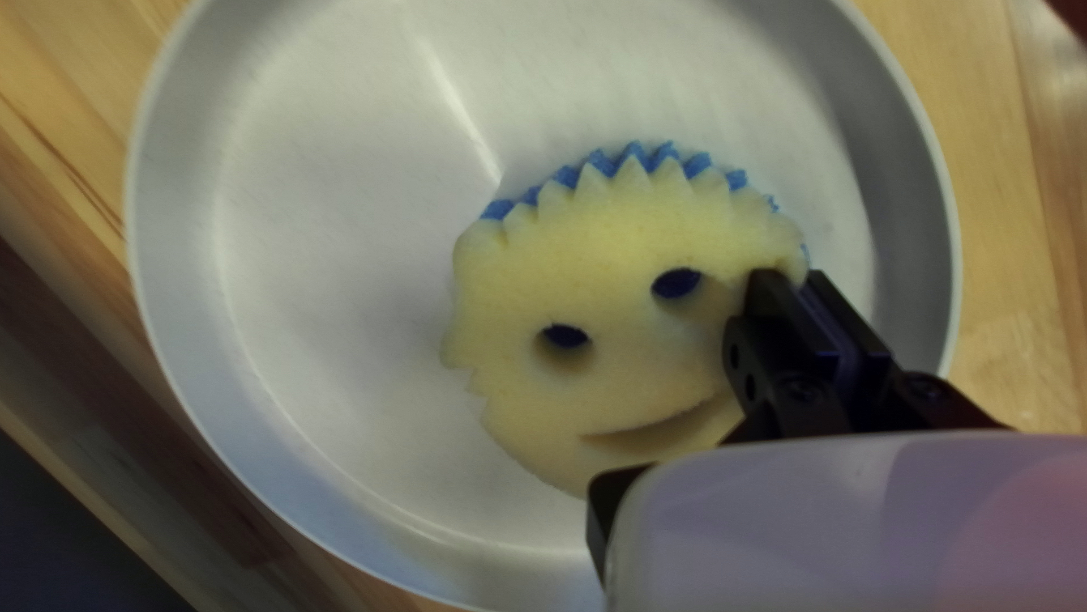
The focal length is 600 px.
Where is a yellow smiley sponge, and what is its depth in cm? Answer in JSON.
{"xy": [602, 268], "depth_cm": 15.3}
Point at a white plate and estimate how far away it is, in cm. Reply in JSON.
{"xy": [349, 115], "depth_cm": 18.2}
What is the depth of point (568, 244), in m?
0.151
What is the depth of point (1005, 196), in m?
0.174
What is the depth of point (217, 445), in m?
0.224
